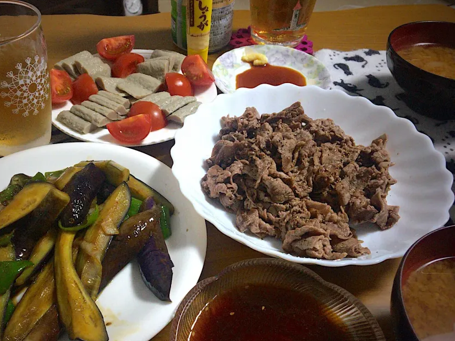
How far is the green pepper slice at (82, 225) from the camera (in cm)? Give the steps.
Edges: (59, 227), (99, 208)
Physical size ≈ 3.3 cm
Size in pixels = √((99 - 59)² + (227 - 208)²) = 44 px
Focal length ≈ 450 px
Distance = focal length × physical size / size in pixels = 450 × 3.3 / 44 = 33.8 cm
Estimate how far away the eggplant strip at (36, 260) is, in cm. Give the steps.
Edges: (55, 229), (17, 286)
Physical size ≈ 4.9 cm
Size in pixels = √((55 - 17)² + (286 - 229)²) = 69 px
Distance = focal length × physical size / size in pixels = 450 × 4.9 / 69 = 32.0 cm
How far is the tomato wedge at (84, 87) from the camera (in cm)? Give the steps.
Edges: (70, 101), (96, 84)
Physical size ≈ 3.3 cm
Size in pixels = √((96 - 70)² + (101 - 84)²) = 31 px
Distance = focal length × physical size / size in pixels = 450 × 3.3 / 31 = 47.9 cm
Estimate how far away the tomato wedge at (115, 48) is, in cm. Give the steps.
Edges: (97, 51), (134, 45)
Physical size ≈ 4.6 cm
Size in pixels = √((134 - 97)² + (51 - 45)²) = 37 px
Distance = focal length × physical size / size in pixels = 450 × 4.6 / 37 = 55.9 cm
